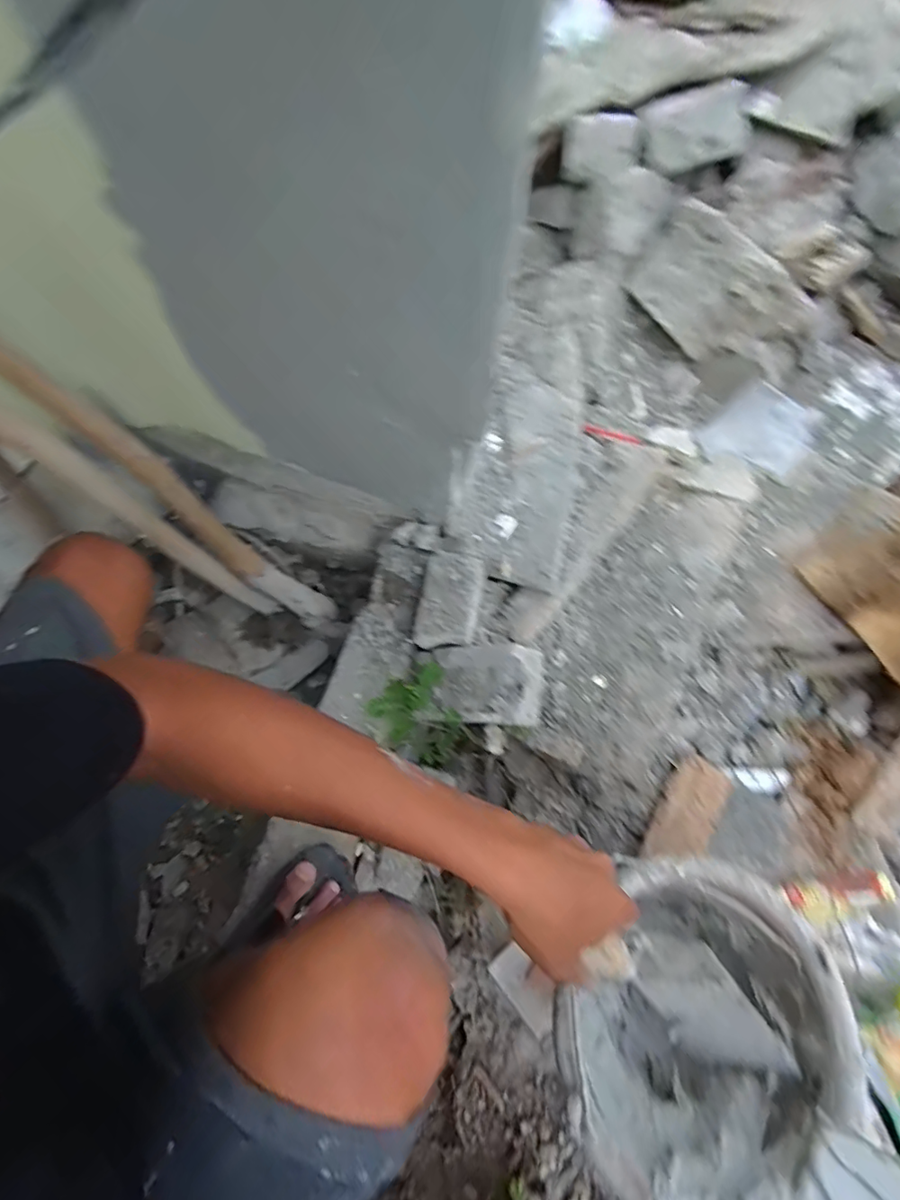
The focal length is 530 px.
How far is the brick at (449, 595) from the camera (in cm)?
73.0
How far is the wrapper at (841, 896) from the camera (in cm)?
59.6
